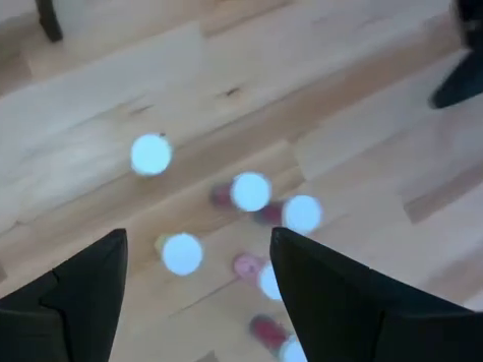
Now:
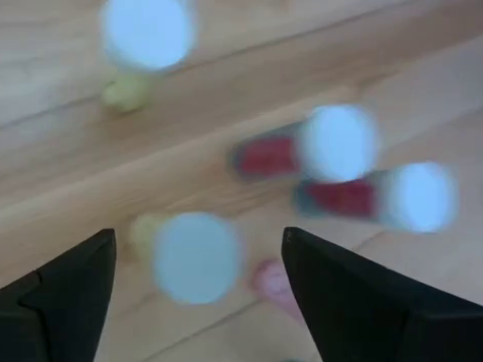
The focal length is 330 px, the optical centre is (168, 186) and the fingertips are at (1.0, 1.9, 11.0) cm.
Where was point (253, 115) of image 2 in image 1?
[222, 168]
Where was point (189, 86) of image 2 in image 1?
[183, 158]
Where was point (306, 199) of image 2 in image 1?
[258, 216]
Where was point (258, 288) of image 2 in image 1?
[235, 270]
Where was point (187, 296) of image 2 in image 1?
[187, 279]
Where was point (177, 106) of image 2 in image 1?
[177, 170]
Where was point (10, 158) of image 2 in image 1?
[89, 210]
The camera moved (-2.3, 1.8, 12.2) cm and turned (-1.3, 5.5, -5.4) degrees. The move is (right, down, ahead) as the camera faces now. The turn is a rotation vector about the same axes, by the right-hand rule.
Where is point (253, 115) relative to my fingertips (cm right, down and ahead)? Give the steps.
Match in image 1: (222, 168)
Lens distortion: small
Without the rotation = (222, 168) rotated by (1.3, -5.5, 5.4) degrees = (192, 164)
Shift in x = 192 - 253 = -61 px
Pixels from centre = 192 - 168 = 24 px
Depth = (focal length * move right - pixels from centre * move ahead) / shift = (330 * (-2.3) - 24 * 12.2) / (-61) = (-759 - 292.8) / (-61) = -1051.8 / (-61) = 17.2 cm
Right of the camera = (x - centre x) * depth / focal length = (253 - 168) * 17.2 / 330 = 4.4 cm
Down from the camera = (y - centre y) * depth / focal length = (115 - 186) * 17.2 / 330 = -3.7 cm
Offset = (right, down, depth) - fingertips = (4.4, -3.7, 17.2) - (1.0, 1.9, 11.0) = (3.4, -5.6, 6.2) cm
Between the fingers? no
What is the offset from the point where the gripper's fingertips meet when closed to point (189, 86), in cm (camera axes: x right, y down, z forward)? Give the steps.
Match in image 1: (183, 158)
Lens distortion: small
Without the rotation = (183, 158) rotated by (1.3, -5.5, 5.4) degrees = (154, 150)
Shift in y = 150 - 86 = 64 px
Pixels from centre = 150 - 186 = -36 px
Depth = (focal length * move down - pixels from centre * move ahead) / shift = (330 * 1.8 - (-36) * 12.2) / 64 = (594 - (-439.2)) / 64 = 1033.2 / 64 = 16.1 cm
Right of the camera = (x - centre x) * depth / focal length = (189 - 168) * 16.1 / 330 = 1.0 cm
Down from the camera = (y - centre y) * depth / focal length = (86 - 186) * 16.1 / 330 = -4.9 cm
Offset = (right, down, depth) - fingertips = (1.0, -4.9, 16.1) - (1.0, 1.9, 11.0) = (0.0, -6.8, 5.1) cm
Between the fingers? no
